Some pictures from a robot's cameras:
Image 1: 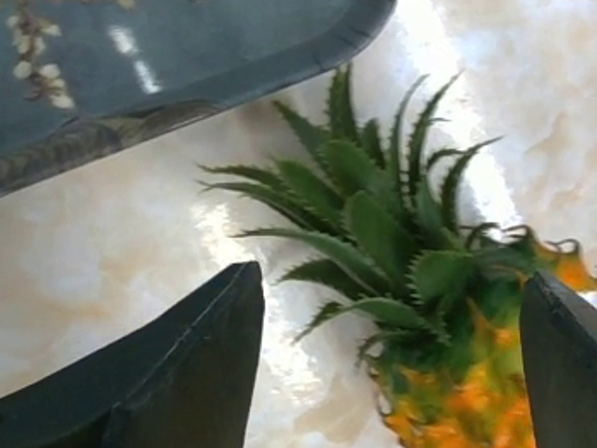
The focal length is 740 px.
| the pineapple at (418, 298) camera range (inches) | 9 |
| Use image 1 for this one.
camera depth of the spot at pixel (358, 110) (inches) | 11 |
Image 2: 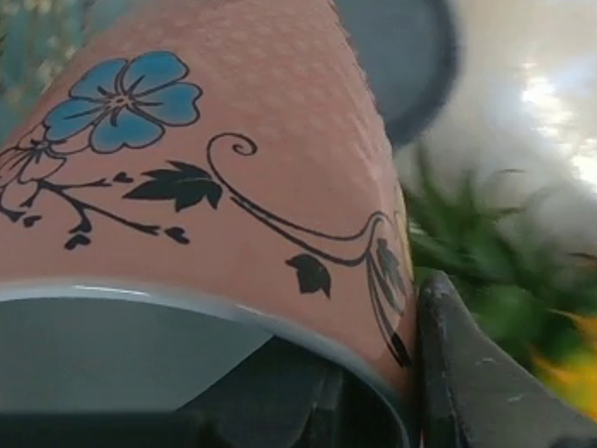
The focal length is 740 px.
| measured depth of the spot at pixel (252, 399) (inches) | 3 |
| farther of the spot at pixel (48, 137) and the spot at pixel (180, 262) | spot at pixel (48, 137) |
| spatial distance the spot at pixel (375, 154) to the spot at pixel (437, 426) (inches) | 2 |
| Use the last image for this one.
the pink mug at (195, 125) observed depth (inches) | 4 |
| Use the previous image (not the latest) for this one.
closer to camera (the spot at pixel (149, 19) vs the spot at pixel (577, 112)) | spot at pixel (149, 19) |
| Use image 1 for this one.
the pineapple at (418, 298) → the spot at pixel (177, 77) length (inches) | 5 |
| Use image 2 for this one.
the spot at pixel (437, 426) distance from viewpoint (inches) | 3 |
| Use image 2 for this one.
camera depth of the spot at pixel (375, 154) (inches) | 5 |
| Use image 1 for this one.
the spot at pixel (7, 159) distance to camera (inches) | 10 |
